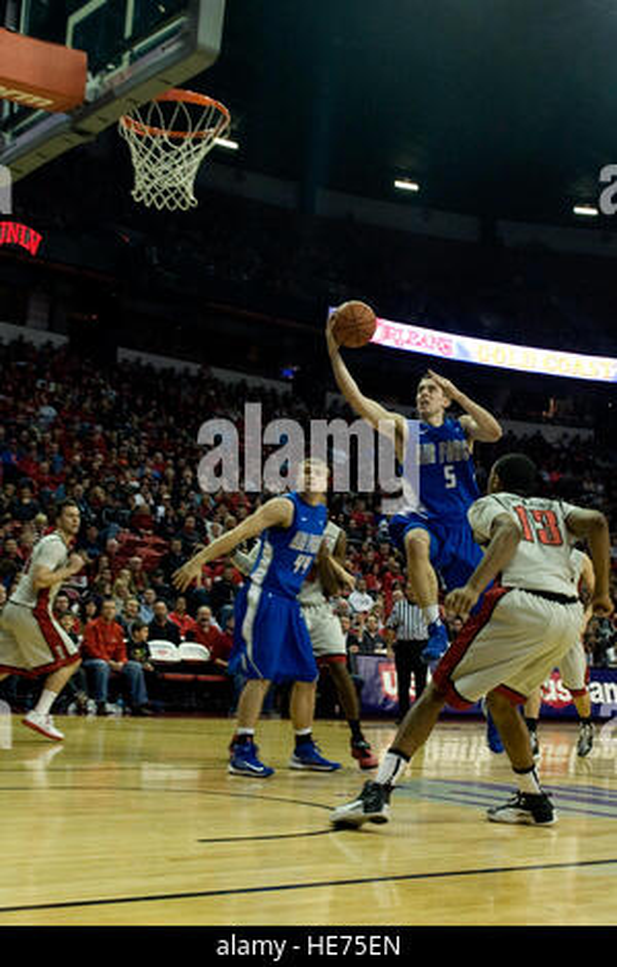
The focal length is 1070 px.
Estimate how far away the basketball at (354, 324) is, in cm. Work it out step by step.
Endpoints: (354, 300), (354, 349)
Physical size ≈ 28.3 cm
Size in pixels = 349 - 300 = 49 px
Depth = focal length * physical size / size in pixels = 1070 * 28.3 / 49 = 618.0 cm
